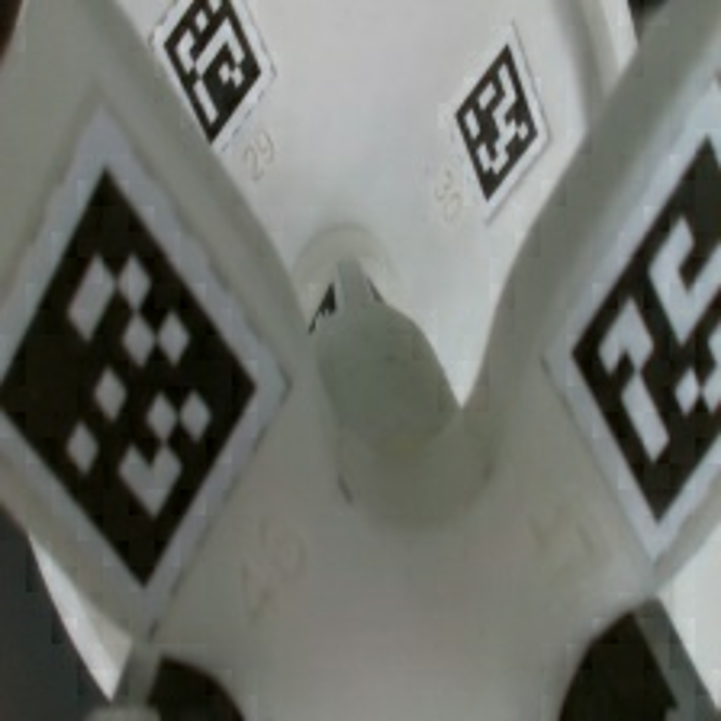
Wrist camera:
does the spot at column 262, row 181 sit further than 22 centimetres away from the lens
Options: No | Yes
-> No
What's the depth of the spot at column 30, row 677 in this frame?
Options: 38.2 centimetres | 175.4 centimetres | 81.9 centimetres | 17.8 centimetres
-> 17.8 centimetres
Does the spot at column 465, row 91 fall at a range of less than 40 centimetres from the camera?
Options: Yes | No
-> Yes
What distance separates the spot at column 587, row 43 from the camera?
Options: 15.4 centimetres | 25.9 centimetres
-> 15.4 centimetres
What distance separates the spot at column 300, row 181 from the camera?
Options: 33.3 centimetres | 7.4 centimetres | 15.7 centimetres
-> 15.7 centimetres
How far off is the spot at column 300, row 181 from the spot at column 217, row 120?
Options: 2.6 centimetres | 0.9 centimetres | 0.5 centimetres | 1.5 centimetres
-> 2.6 centimetres
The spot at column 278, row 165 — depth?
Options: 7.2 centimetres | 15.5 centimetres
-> 15.5 centimetres
